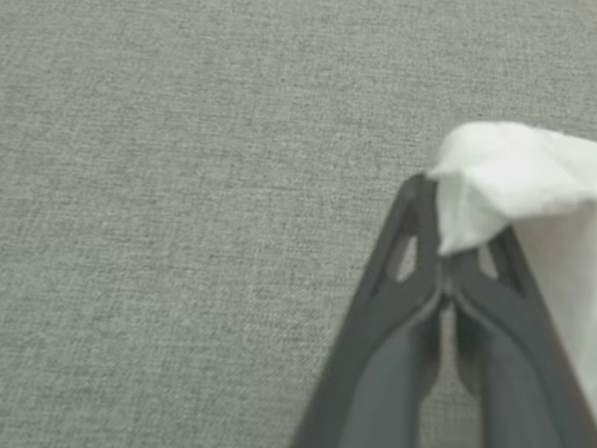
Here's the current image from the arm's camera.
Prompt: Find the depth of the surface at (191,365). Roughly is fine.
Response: approx. 18 centimeters

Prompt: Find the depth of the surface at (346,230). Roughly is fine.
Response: approx. 20 centimeters

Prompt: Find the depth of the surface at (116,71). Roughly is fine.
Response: approx. 24 centimeters

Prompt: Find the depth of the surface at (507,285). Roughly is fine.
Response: approx. 8 centimeters

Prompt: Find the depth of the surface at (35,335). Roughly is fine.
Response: approx. 19 centimeters

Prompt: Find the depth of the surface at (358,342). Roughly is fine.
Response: approx. 7 centimeters

